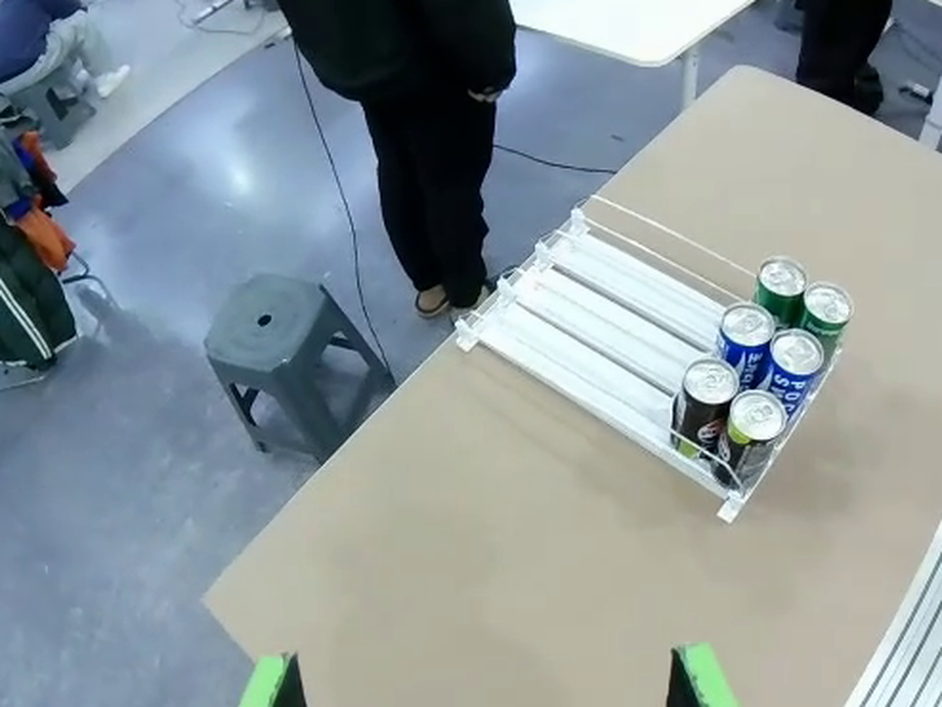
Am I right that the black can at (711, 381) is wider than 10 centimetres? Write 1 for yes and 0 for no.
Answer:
0
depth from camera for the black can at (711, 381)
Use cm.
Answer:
Looks like 60.7 centimetres.
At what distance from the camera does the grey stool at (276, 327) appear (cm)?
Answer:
Maybe 148.7 centimetres.
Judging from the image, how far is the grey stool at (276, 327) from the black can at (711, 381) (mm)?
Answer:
1134 millimetres
